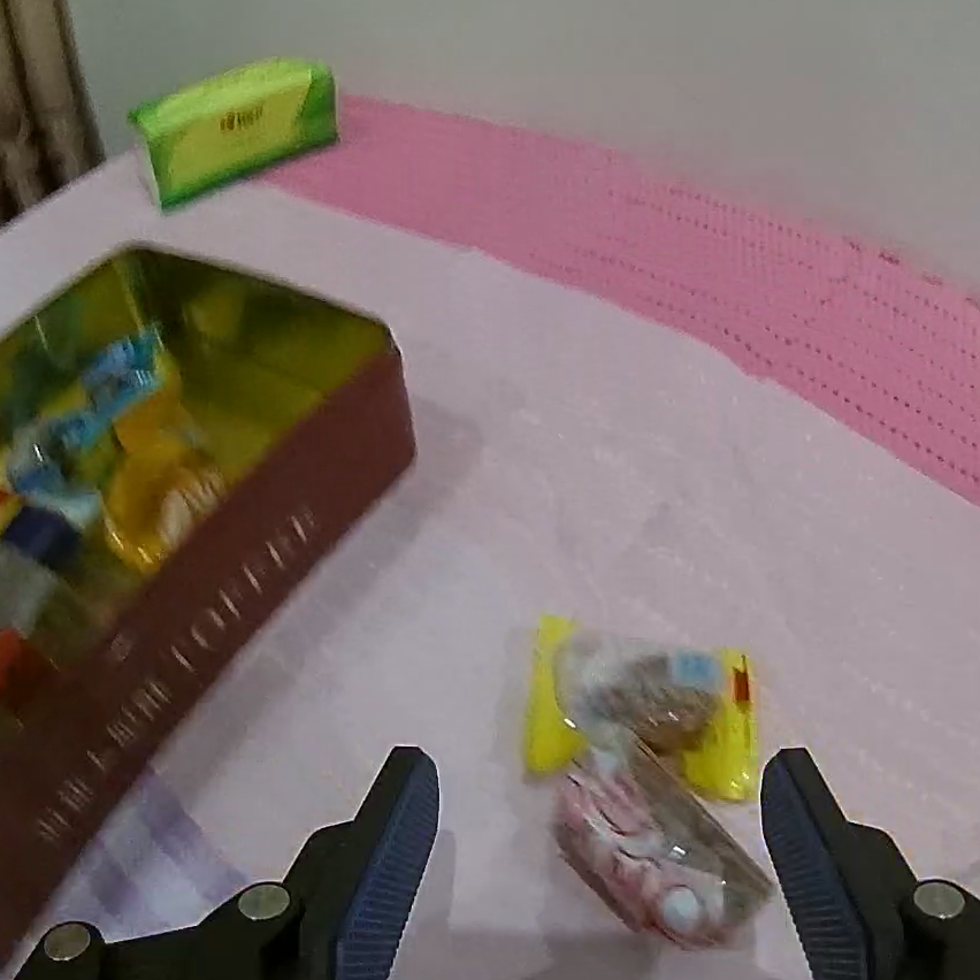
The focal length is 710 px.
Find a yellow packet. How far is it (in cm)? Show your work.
Pixel: (688, 704)
Edge pixels: (528, 693), (756, 722)
Span in the image = √((756 − 528)² + (722 − 693)²) = 230 px
Real span ≈ 5.7 cm
Depth = focal length × real span / span in the image = 710 × 5.7 / 230 = 17.6 cm
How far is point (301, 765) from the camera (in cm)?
16.7
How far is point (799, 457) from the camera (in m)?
0.239
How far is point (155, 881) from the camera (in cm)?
14.4
